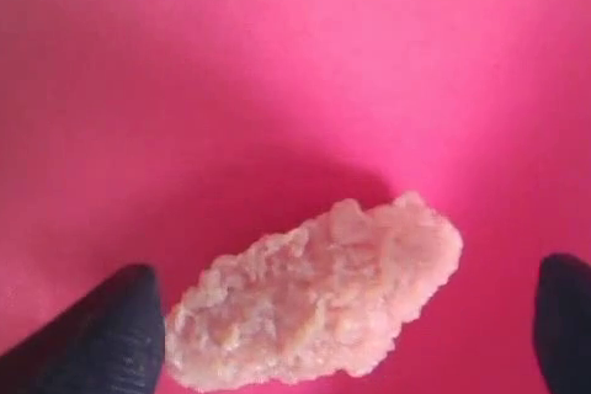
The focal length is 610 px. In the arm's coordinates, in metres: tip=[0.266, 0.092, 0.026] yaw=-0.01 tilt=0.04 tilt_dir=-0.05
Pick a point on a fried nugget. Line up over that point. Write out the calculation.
Fried nugget: pixel (317, 294)
Going straight down, the gripper lands at: (342, 255)
Error right in the image: about -0.005 m
Error up in the image: about -0.008 m
Image right, in the arm's axes = (cos(yaw), sin(yaw)) = (cos(-0.01), sin(-0.01)) = (1.000, -0.010)
Image up, in the arm's axes = (-sin(yaw), cos(yaw)) = (0.010, 1.000)
Move = error right * image right + error up * image up = -0.005 * (1.000, -0.010) + (-0.008) * (0.010, 1.000) = (-0.005, -0.008) m
Goal = tip + move = (0.266, 0.092) + (-0.005, -0.008) = (0.261, 0.084) m
Length of the move = sqrt((-0.005)^2 + (-0.008)^2) = 0.009 m
Lined up before moving (within 0.02 m)? 0.009 < 0.02, so yes
